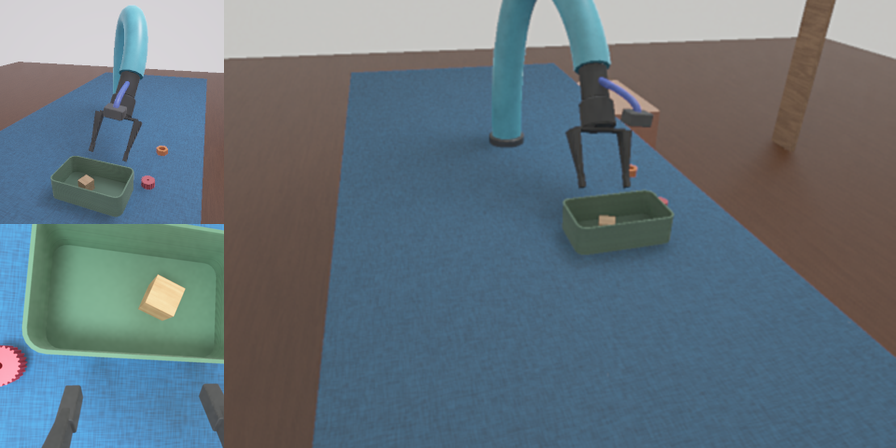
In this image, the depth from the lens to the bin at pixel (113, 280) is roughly 192 mm.
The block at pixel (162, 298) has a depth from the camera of 165 mm.
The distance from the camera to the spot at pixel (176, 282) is 198 mm.
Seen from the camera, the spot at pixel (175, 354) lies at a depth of 193 mm.
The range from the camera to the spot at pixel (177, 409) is 193 mm.
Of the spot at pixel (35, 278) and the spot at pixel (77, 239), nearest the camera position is the spot at pixel (35, 278).
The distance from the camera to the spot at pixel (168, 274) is 197 mm.
